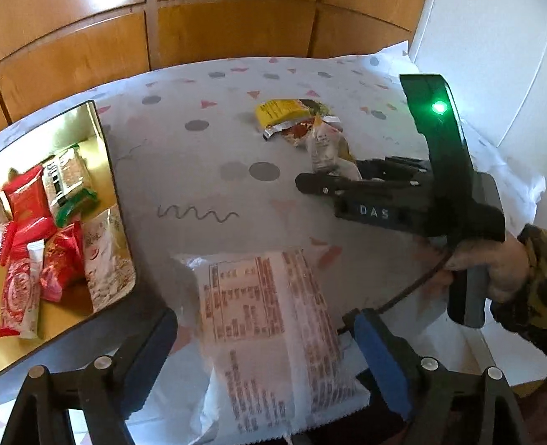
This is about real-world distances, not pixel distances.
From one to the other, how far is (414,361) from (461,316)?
6.69 inches

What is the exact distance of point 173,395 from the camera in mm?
120

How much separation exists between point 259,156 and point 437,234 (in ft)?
0.624

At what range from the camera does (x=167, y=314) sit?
96 millimetres

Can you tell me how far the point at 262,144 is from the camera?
11.04 inches

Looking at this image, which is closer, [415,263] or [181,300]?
[181,300]

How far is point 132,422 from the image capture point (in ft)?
0.334

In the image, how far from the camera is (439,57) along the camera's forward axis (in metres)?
0.555

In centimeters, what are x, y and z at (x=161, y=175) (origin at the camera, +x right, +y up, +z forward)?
(-10.7, 4.6, 22.8)

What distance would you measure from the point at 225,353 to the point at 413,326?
0.155 metres

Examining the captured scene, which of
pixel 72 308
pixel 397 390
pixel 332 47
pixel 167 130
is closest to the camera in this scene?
pixel 397 390

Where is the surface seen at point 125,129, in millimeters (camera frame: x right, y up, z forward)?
(-189, 124, 275)

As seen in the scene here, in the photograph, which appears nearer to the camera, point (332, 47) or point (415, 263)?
point (415, 263)

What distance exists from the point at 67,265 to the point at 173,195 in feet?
0.360

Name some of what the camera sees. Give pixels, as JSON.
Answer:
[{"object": "white pack", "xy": [267, 335]}]

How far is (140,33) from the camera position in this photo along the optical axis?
364 millimetres

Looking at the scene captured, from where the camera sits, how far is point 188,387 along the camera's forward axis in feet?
0.411

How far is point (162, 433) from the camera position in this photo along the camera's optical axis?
0.103 m
